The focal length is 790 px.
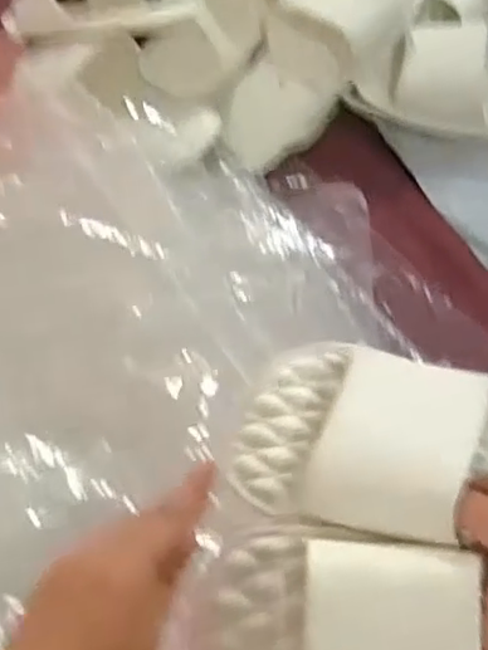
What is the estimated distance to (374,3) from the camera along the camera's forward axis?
2.165ft

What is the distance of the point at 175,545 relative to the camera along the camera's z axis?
15.43 inches

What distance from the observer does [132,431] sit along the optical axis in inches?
20.43

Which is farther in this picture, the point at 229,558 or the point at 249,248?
the point at 249,248

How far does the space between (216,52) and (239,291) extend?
9.88 inches

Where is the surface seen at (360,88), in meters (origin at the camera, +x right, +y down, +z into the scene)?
(0.100, -0.204, 0.665)

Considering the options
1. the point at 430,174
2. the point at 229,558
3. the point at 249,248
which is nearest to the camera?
the point at 229,558

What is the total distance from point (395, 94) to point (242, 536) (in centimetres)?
40.7

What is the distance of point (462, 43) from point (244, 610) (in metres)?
0.477

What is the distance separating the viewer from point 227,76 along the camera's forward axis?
27.95 inches

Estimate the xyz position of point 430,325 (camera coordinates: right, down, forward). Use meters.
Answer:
(0.142, 0.000, 0.594)

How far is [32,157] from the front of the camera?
2.018ft

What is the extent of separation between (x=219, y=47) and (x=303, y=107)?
97 mm

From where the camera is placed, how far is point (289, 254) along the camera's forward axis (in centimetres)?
59.9

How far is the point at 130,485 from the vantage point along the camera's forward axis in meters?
0.499

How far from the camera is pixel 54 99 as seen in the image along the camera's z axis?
63.7 centimetres

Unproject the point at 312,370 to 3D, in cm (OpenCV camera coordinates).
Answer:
(4.1, 2.6, 47.1)

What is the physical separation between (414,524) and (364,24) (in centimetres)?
44.9

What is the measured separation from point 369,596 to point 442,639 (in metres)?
0.038

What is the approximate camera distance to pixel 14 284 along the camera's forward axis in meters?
0.597

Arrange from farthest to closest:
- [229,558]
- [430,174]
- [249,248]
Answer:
[430,174]
[249,248]
[229,558]
